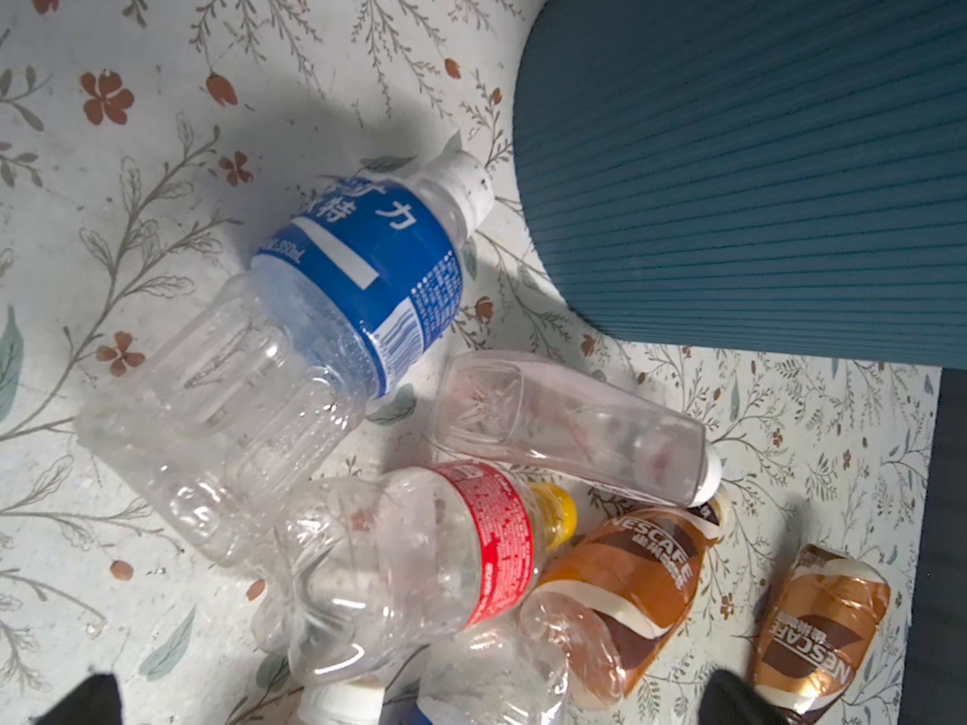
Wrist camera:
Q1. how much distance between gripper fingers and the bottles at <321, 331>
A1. It's 10.5 centimetres.

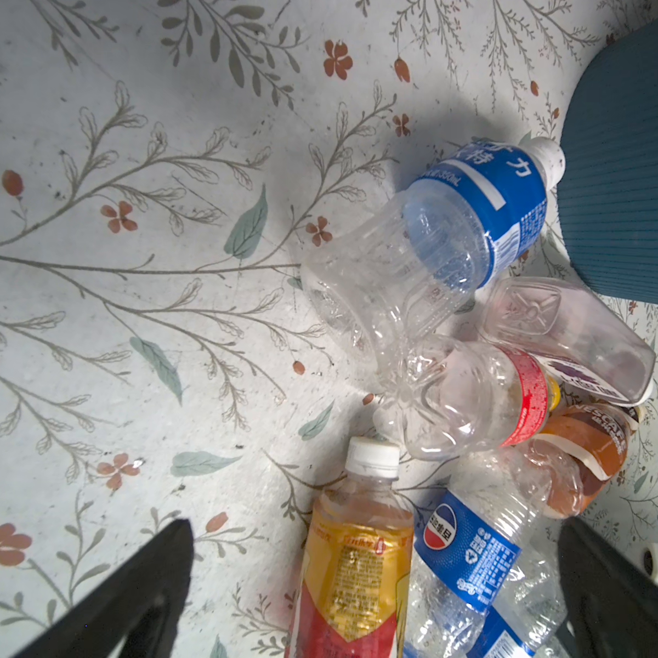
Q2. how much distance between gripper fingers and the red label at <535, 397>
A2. It's 15.6 centimetres.

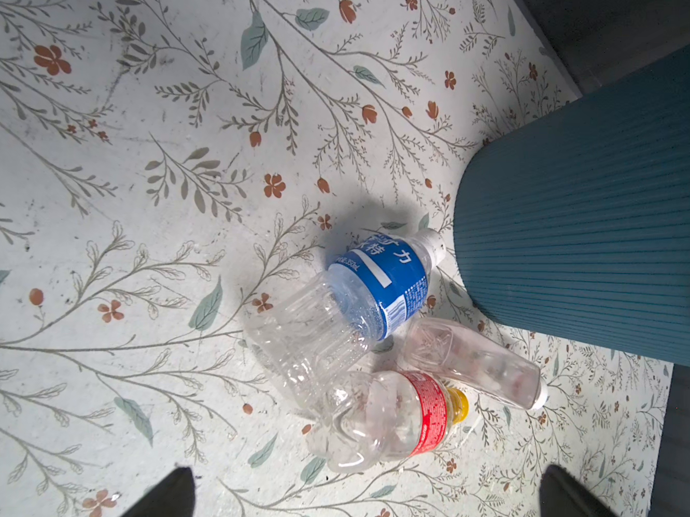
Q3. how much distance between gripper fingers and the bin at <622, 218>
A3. It's 22.5 centimetres.

